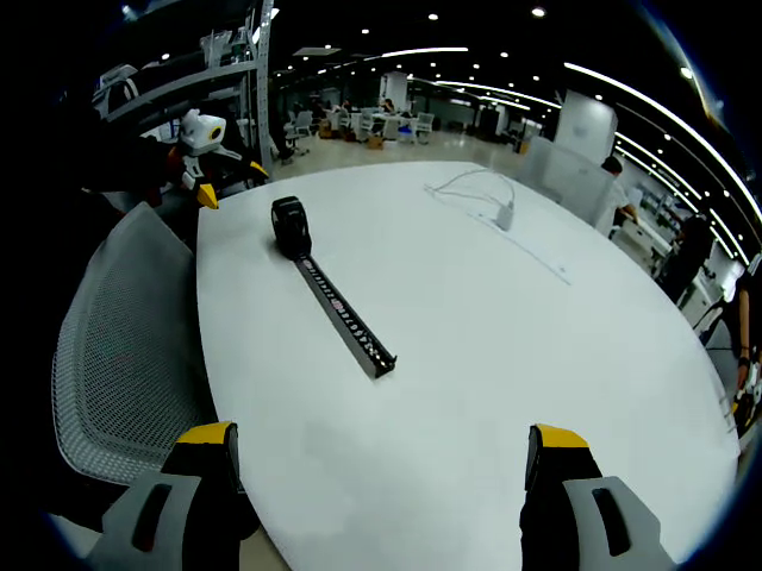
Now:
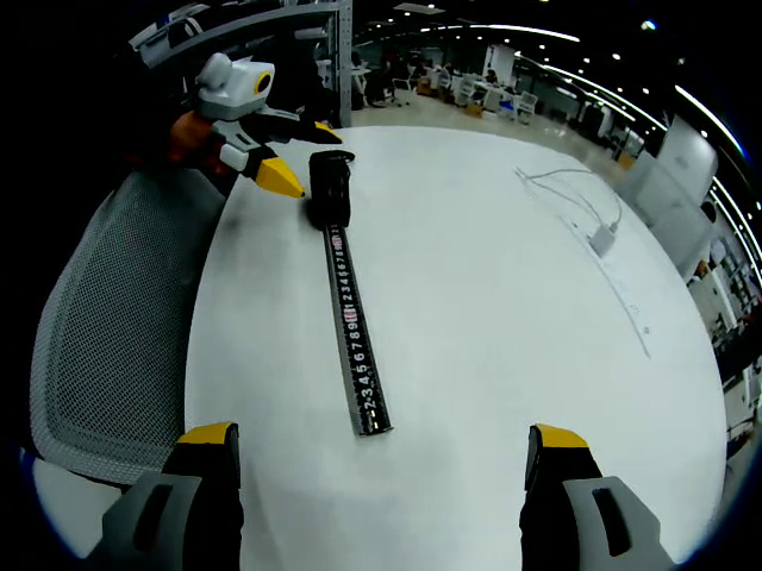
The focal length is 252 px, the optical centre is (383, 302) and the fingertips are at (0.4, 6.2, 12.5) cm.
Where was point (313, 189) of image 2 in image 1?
[276, 231]
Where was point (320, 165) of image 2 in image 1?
[281, 210]
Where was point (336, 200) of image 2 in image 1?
[300, 234]
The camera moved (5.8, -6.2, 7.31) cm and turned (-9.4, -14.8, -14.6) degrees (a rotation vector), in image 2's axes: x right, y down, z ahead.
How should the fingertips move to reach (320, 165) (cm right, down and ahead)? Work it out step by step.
Match in image 1: (281, 210)
Lens distortion: noticeable, but triangulation still works here
With the camera's turn undone = (281, 210) rotated by (9.4, 14.8, 14.6) degrees = (377, 151)
Parallax in x = 377 − 320 = 57 px
Pixels from centre = 377 − 383 = -6 px
Depth = (focal length × move right − pixels from centre × move ahead) ÷ parallax = (252 × 5.8 − (-6) × 7.31) ÷ 57 = (1461.6 − (-43.86)) ÷ 57 = 1505.46 ÷ 57 = 26.4 cm
Right of the camera ≈ -7.5 cm
Down from the camera ≈ -16.5 cm
From the fingertips = (right, down, depth) − fingertips = (-7.5, -16.5, 26.4) − (0.4, 6.2, 12.5) = (-7.9, -22.7, 13.9) cm
Would closing now pinch that exact spot? no
